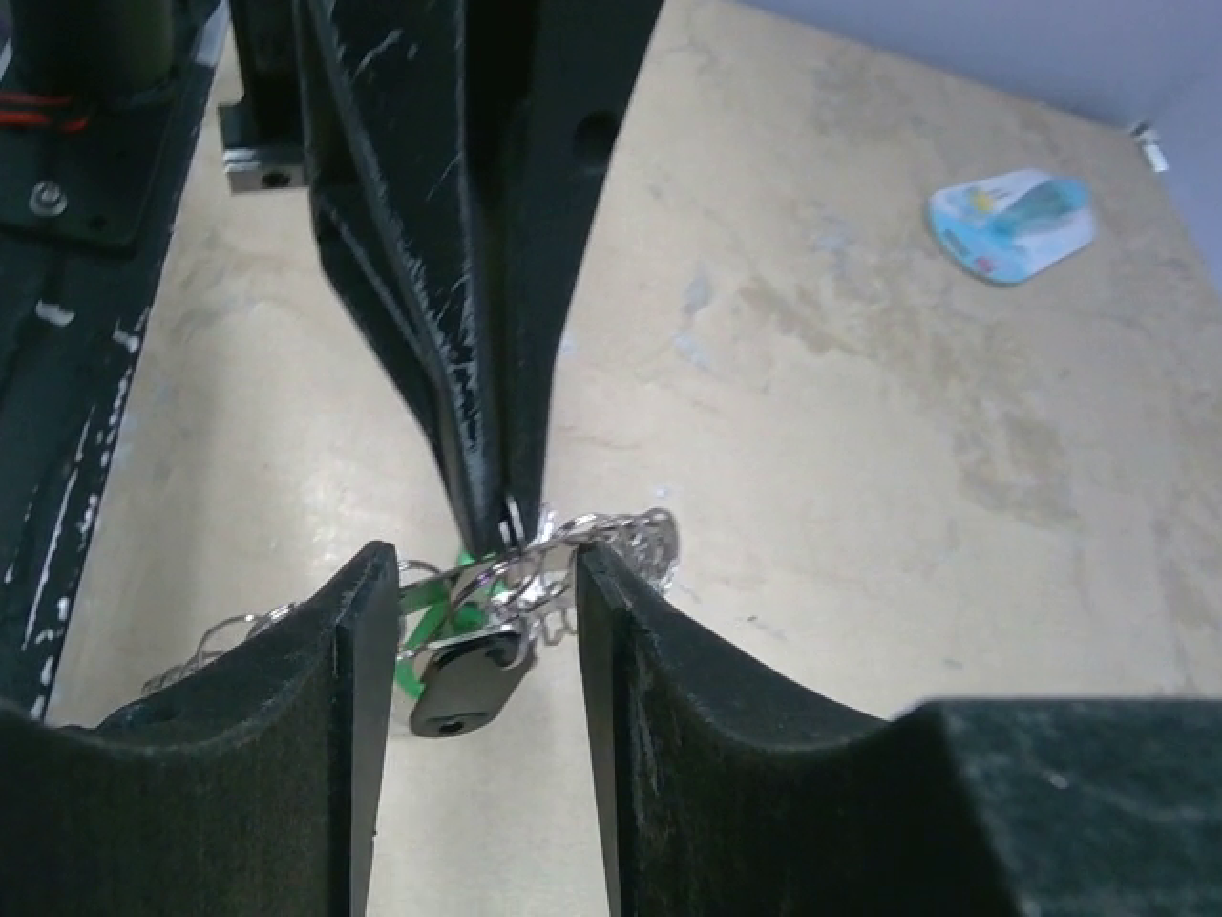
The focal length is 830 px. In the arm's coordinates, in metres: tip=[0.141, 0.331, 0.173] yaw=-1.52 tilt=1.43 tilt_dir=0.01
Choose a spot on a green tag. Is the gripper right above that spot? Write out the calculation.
Green tag: at (436, 614)
Where the gripper would land: (456, 602)
Gap right in the picture ≈ -0.003 m
Gap up in the picture ≈ -0.002 m
Picture right, in the arm's axes = (cos(yaw), sin(yaw)) = (cos(-1.52), sin(-1.52)) = (0.051, -0.999)
Picture up, in the arm's axes = (-sin(yaw), cos(yaw)) = (0.999, 0.051)
Move = gap right * picture right + gap up * picture up = -0.003 * (0.051, -0.999) + (-0.002) * (0.999, 0.051) = (-0.002, 0.003) m
New position = tip + move = (0.141, 0.331) + (-0.002, 0.003) = (0.139, 0.334) m
Distance to move = sqrt((-0.002)^2 + 0.003^2) = 0.004 m
Lined up (within 0.02 m)? 0.004 < 0.02, so yes
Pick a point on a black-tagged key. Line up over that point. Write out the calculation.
Black-tagged key: at (463, 688)
Where the gripper would land: (456, 602)
Gap right in the picture ≈ 0.006 m
Gap up in the picture ≈ -0.012 m
Picture right, in the arm's axes = (cos(yaw), sin(yaw)) = (cos(-1.52), sin(-1.52)) = (0.051, -0.999)
Picture up, in the arm's axes = (-sin(yaw), cos(yaw)) = (0.999, 0.051)
Move = gap right * picture right + gap up * picture up = 0.006 * (0.051, -0.999) + (-0.012) * (0.999, 0.051) = (-0.012, -0.007) m
New position = tip + move = (0.141, 0.331) + (-0.012, -0.007) = (0.129, 0.324) m
Distance to move = sqrt((-0.012)^2 + (-0.007)^2) = 0.014 m
Already lined up (within 0.02 m)? 0.014 < 0.02, so yes
